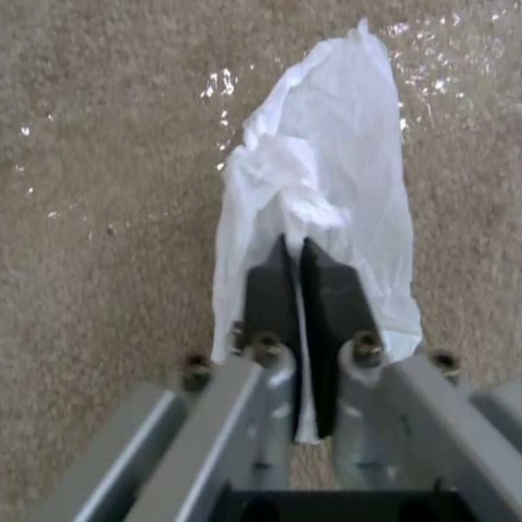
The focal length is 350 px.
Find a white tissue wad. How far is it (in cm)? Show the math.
Pixel: (315, 167)
Edge pixels: (224, 190), (405, 190)
Size in pixels = 405 - 224 = 181 px
True size ~ 7.4 cm
Distance = focal length * true size / size in pixels = 350 * 7.4 / 181 = 14.3 cm
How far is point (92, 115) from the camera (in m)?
0.138
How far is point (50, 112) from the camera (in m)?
0.136
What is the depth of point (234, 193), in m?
0.137
